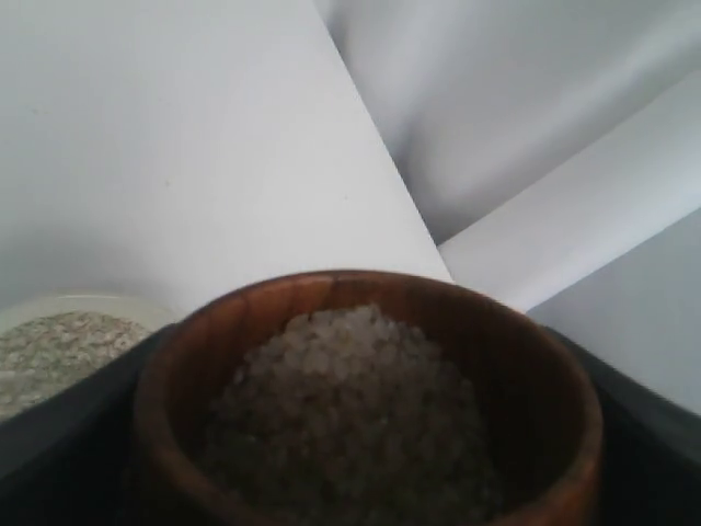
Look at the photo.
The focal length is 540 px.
Of the surface at (483, 415) and the surface at (96, 502), is the latter farther from the camera? Reply YES or NO.
NO
Find the depth of the surface at (521, 252).
39.5 cm
how far away is the cup at (330, 288) from the camera in this shot
12.2 cm
Is the surface at (520, 176) set back farther from the camera than the surface at (618, 98)? Reply YES or NO.
YES
Quick one: depth of the surface at (506, 235)?
40.7 cm
